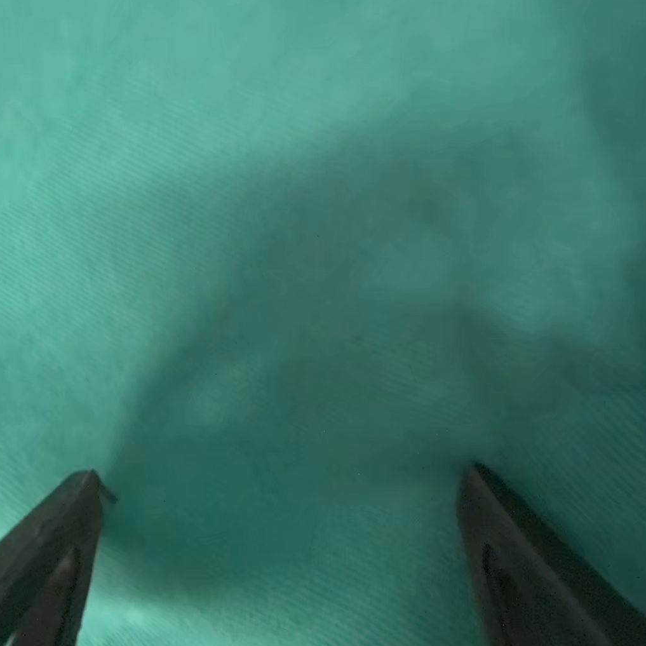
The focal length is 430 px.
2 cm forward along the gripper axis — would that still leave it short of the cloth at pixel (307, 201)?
Yep.
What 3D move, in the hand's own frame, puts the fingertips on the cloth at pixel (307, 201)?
Right 0.6 cm, up 5.4 cm, forward 3.7 cm.
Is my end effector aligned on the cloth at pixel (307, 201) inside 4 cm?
Nope.
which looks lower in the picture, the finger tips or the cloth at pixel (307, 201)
The finger tips.
